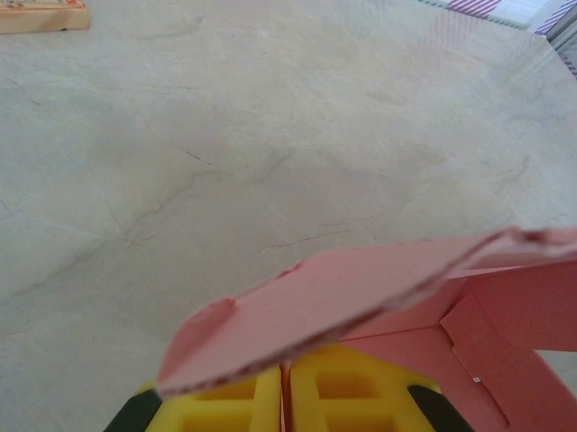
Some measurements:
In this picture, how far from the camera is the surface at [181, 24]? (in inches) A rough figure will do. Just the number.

11

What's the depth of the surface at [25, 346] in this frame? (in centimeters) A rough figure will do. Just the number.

15

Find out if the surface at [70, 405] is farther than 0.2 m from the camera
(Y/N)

N.

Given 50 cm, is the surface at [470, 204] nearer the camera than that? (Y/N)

Y.

